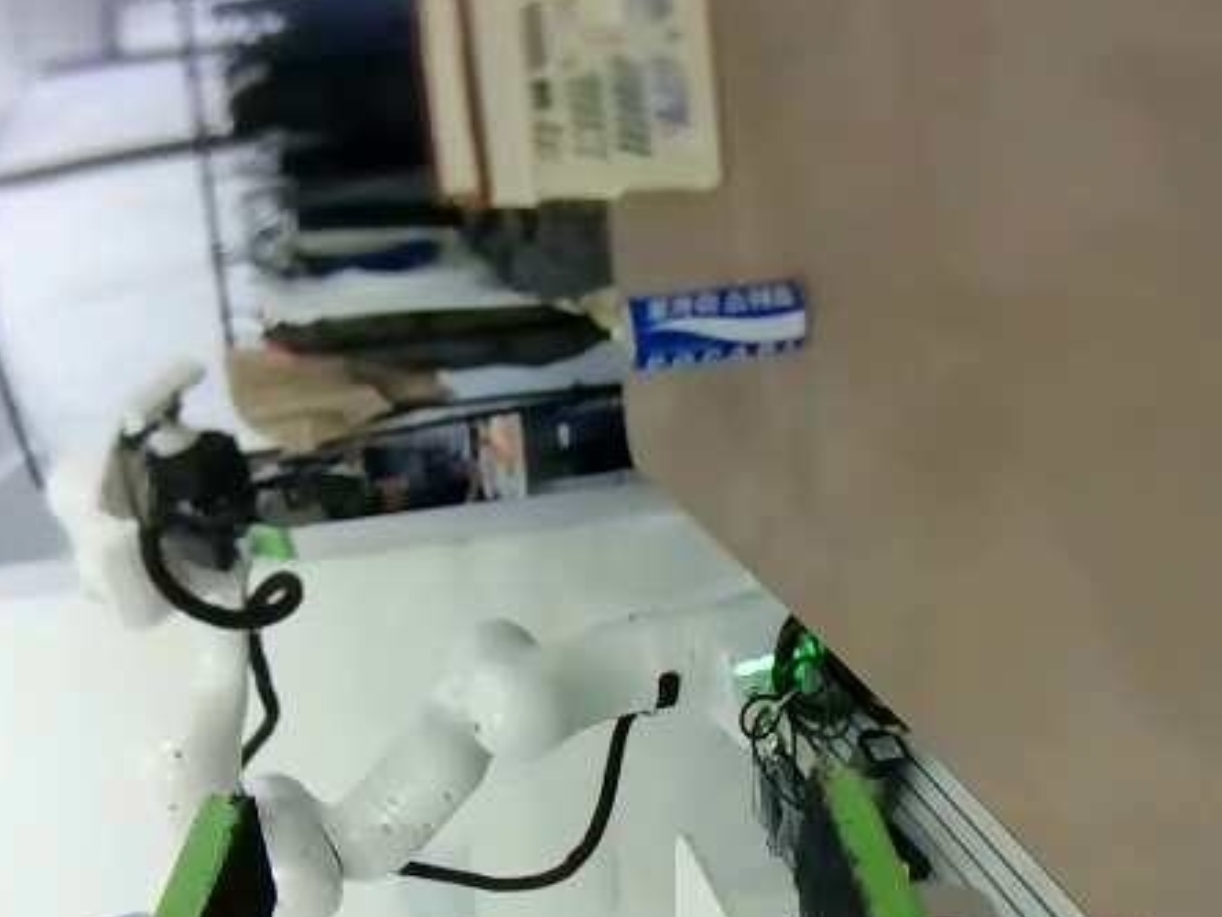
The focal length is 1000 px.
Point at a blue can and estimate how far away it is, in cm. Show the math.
Position in the image: (690, 328)
Opposite edges: (711, 290), (720, 361)
Span in pixels = sqrt((720 - 711)^2 + (361 - 290)^2) = 72 px
Real span: about 4.9 cm
Distance from the camera = focal length * real span / span in pixels = 1000 * 4.9 / 72 = 68.1 cm
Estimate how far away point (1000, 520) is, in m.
0.465
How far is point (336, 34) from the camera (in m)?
1.821
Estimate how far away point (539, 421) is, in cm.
272.8
